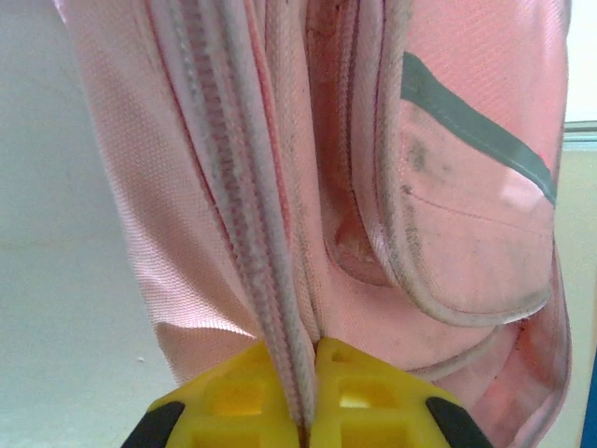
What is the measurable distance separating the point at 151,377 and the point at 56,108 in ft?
0.318

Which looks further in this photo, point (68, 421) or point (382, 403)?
point (68, 421)

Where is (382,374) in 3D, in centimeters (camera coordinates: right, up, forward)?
(1.6, -3.0, 7.2)

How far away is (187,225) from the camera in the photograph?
96 mm

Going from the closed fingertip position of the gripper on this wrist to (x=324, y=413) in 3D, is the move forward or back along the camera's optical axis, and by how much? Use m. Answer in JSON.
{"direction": "back", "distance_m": 0.034}

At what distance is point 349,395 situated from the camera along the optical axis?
71 millimetres

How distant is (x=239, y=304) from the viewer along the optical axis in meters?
0.104

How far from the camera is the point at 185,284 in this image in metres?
0.104

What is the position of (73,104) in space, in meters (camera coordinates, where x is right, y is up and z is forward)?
(-0.065, 0.035, 0.105)

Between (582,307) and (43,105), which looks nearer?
(43,105)

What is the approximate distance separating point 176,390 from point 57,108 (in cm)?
8.6

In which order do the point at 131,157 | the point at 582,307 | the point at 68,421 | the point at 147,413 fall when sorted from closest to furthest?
the point at 147,413 < the point at 131,157 < the point at 68,421 < the point at 582,307

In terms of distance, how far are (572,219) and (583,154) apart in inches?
5.08

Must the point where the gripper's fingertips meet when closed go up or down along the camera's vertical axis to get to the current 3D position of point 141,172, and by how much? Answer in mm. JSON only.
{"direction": "up", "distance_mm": 48}

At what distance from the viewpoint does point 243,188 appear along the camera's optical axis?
0.215ft

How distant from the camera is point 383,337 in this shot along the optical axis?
137 millimetres

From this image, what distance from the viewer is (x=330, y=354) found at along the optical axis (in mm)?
82

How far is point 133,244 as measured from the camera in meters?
0.099

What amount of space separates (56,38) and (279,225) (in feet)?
0.285

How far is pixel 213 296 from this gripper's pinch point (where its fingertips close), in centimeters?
3.2

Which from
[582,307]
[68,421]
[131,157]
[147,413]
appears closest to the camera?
[147,413]

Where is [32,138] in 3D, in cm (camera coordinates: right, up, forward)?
(-7.3, 2.3, 10.0)

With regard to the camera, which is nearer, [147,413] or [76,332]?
[147,413]

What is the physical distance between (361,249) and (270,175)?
0.067 m

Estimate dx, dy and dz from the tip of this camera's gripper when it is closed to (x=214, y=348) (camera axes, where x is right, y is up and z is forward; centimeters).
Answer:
(-2.7, -0.3, 1.8)

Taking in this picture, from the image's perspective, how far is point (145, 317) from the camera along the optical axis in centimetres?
13.1

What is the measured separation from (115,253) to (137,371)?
0.045m
